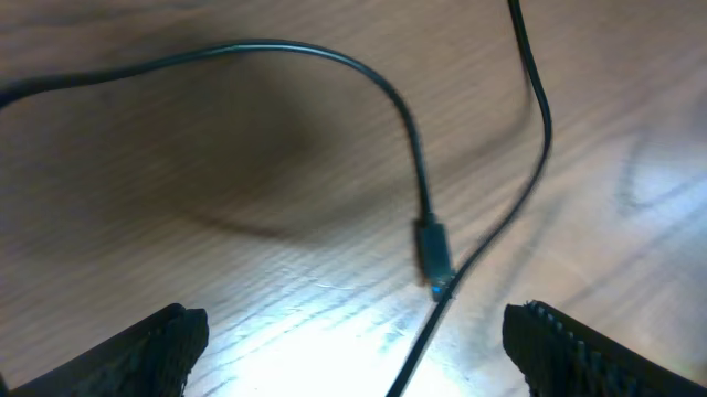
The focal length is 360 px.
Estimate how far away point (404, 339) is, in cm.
19.1
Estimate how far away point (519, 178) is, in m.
0.214
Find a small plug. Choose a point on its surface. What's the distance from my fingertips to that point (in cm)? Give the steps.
Where the fingertips would meet: pixel (352, 325), depth ≈ 9.5 cm
Small plug: pixel (433, 247), depth ≈ 19.3 cm
Forward = object depth − fingertip depth = 19.3 − 9.5 = 9.8 cm
Right of the fingertips ≈ 4.2 cm
Down from the fingertips ≈ -0.8 cm
Distance = √(forward² + right² + down²) = √(9.8² + 4.2² + (-0.8)²) = 10.7 cm
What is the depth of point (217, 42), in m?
0.169
